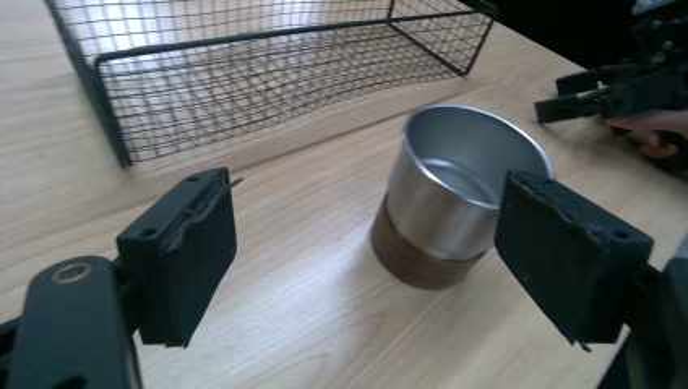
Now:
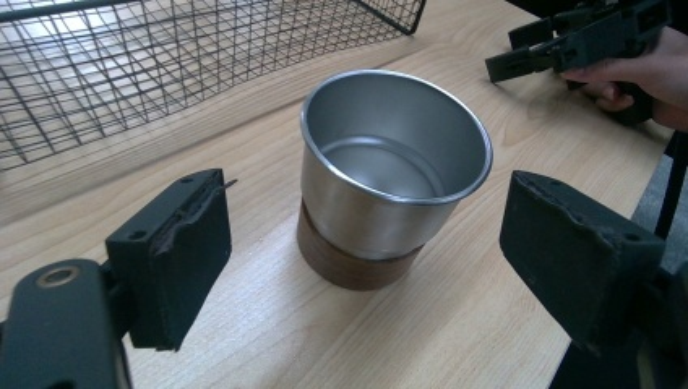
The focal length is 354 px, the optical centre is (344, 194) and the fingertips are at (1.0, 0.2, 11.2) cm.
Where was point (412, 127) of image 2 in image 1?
[481, 153]
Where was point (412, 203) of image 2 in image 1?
[486, 208]
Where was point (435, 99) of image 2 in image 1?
[503, 131]
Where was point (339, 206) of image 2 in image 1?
[425, 205]
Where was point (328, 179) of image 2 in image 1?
[420, 181]
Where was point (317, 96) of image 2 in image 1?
[413, 121]
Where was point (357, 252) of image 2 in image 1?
[431, 250]
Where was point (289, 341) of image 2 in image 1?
[366, 323]
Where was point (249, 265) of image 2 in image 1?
[330, 258]
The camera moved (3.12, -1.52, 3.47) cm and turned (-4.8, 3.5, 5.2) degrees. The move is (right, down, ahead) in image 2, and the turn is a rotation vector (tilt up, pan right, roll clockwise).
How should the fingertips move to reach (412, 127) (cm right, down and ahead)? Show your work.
In image 1: (481, 153)
Lens distortion: small
Corrected for the turn = (481, 153) rotated by (4.8, -3.5, -5.2) degrees = (453, 113)
Parallax in x = 453 − 412 = 41 px
Pixels from centre = 453 − 344 = 109 px
Depth = (focal length × move right − pixels from centre × move ahead) ÷ parallax = (354 × 3.12 − 109 × 3.47) ÷ 41 = (1104.48 − 378.23) ÷ 41 = 726.25 ÷ 41 = 17.7 cm
Right of the camera = (x − centre x) × depth ÷ focal length = (412 − 344) × 17.7 ÷ 354 = 3.4 cm
Down from the camera = (y − centre y) × depth ÷ focal length = (127 − 194) × 17.7 ÷ 354 = -3.3 cm
Offset = (right, down, depth) − fingertips = (3.4, -3.3, 17.7) − (1.0, 0.2, 11.2) = (2.4, -3.5, 6.5) cm
Is that point where the fingertips would close? no
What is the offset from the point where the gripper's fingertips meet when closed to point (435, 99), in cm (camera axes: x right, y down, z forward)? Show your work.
In image 1: (503, 131)
Lens distortion: small
Corrected for the turn = (503, 131) rotated by (4.8, -3.5, -5.2) degrees = (473, 89)
Parallax in x = 473 − 435 = 38 px
Pixels from centre = 473 − 344 = 129 px
Depth = (focal length × move right − pixels from centre × move ahead) ÷ parallax = (354 × 3.12 − 129 × 3.47) ÷ 38 = (1104.48 − 447.63) ÷ 38 = 656.85 ÷ 38 = 17.3 cm
Right of the camera = (x − centre x) × depth ÷ focal length = (435 − 344) × 17.3 ÷ 354 = 4.4 cm
Down from the camera = (y − centre y) × depth ÷ focal length = (99 − 194) × 17.3 ÷ 354 = -4.6 cm
Offset = (right, down, depth) − fingertips = (4.4, -4.6, 17.3) − (1.0, 0.2, 11.2) = (3.4, -4.8, 6.1) cm
Is that point where the fingertips would close? no
